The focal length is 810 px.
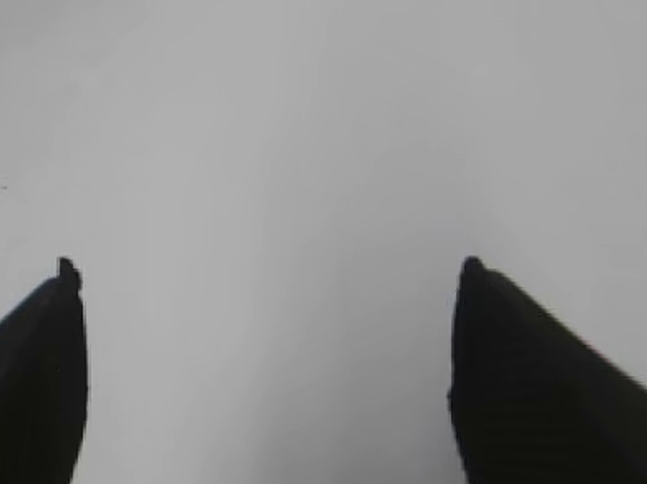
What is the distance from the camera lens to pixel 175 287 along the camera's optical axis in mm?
384

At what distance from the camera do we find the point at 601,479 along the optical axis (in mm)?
78

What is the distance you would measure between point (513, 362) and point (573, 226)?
1.058 feet

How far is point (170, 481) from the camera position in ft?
1.12

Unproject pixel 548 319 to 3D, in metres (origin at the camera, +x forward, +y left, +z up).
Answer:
(0.106, -0.028, -0.009)

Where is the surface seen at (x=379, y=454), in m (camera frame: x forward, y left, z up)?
(0.348, -0.022, -0.087)

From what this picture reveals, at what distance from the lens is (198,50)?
459 millimetres

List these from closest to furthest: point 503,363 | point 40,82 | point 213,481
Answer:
point 503,363
point 213,481
point 40,82

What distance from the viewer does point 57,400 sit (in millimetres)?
107

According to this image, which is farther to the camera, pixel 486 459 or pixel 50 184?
pixel 50 184

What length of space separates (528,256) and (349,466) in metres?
0.13

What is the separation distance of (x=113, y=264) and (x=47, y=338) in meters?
0.29

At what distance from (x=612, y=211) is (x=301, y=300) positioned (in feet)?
0.53

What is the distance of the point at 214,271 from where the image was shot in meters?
0.39

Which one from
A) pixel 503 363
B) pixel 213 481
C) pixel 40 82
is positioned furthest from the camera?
pixel 40 82

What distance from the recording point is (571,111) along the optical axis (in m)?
0.44

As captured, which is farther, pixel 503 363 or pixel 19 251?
pixel 19 251

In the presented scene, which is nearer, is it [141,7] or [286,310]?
[286,310]

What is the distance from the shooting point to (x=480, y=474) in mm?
115

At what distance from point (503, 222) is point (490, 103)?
75mm

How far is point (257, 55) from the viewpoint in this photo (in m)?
0.46

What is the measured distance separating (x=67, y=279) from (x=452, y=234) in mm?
186

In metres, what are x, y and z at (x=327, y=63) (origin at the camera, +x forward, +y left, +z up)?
(0.455, -0.003, 0.101)
